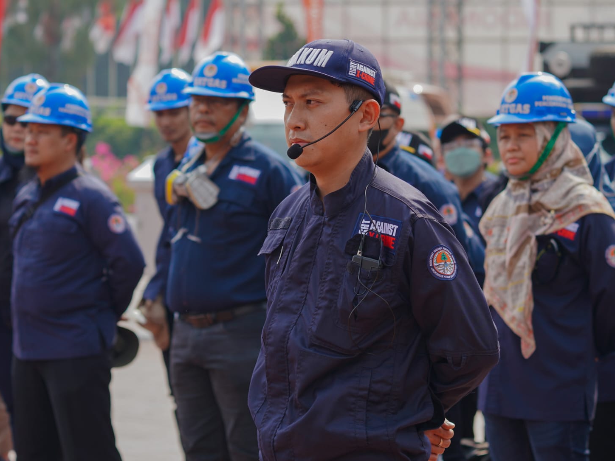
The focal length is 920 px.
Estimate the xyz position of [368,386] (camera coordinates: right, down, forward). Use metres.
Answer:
(0.17, 0.44, 2.59)

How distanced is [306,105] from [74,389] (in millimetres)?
2850

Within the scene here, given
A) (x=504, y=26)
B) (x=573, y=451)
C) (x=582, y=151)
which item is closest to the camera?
(x=573, y=451)

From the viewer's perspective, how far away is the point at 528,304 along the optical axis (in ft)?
13.3

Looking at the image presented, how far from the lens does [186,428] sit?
4742 mm

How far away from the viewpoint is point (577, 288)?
4076mm

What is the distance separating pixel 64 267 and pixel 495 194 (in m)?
2.39

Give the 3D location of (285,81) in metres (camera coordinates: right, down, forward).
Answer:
(-0.07, -0.46, 2.80)

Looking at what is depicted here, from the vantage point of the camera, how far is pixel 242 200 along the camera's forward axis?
4.72 metres

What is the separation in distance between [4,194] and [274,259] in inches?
151

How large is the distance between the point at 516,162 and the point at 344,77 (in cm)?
180

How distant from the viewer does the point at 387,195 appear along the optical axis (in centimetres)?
271

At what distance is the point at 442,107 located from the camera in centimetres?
1858

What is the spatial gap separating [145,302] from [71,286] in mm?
478

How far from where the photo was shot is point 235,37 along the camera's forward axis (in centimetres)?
3663

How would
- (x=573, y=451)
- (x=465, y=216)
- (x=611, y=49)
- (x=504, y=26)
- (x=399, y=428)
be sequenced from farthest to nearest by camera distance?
1. (x=504, y=26)
2. (x=611, y=49)
3. (x=465, y=216)
4. (x=573, y=451)
5. (x=399, y=428)

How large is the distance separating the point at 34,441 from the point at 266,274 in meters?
2.64

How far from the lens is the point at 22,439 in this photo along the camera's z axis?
508cm

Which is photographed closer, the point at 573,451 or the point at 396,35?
the point at 573,451

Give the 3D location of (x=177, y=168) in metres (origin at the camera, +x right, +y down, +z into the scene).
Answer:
(-0.87, -0.42, 6.16)

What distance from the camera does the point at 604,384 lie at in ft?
15.3

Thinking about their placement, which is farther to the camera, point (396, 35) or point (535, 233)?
point (396, 35)

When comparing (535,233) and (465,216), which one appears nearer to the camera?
(535,233)
